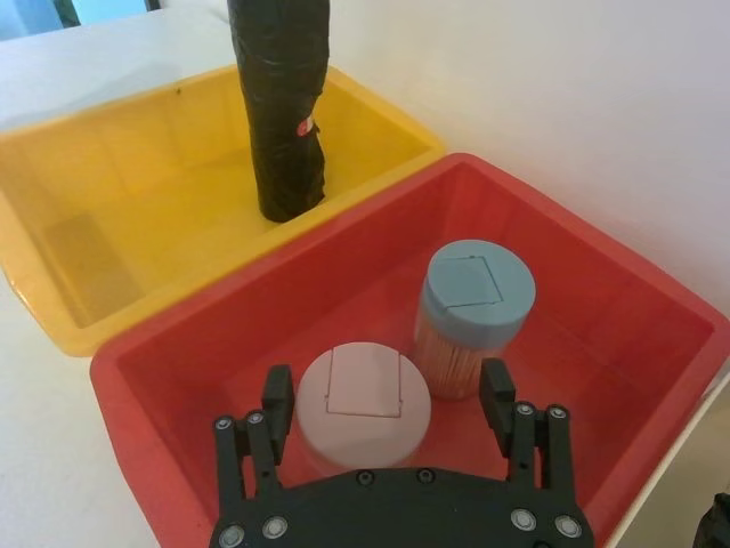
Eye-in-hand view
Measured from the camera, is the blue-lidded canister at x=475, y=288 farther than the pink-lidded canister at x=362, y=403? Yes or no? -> Yes
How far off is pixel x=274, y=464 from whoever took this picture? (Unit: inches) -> 5.0 inches
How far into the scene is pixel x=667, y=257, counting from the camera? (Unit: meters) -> 0.271 meters
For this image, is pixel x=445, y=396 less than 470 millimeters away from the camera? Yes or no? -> Yes
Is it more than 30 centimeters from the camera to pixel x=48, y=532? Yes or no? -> No
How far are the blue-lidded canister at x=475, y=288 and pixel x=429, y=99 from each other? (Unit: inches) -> 8.7 inches
